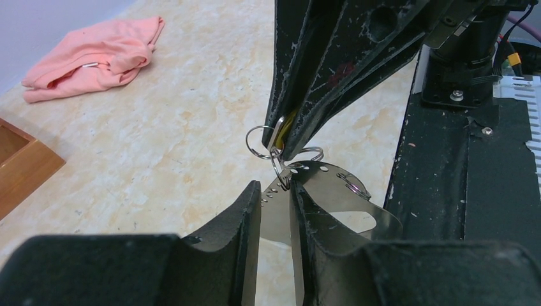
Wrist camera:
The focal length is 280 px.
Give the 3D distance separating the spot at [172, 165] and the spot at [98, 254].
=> 31.8 cm.
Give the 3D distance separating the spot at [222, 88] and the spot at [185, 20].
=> 28.8 cm.
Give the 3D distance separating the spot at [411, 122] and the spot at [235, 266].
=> 28.4 cm.
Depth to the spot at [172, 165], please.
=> 33.3 cm.
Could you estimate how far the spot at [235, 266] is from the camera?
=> 8.8 cm.
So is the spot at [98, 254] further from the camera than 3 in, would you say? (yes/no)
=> No.
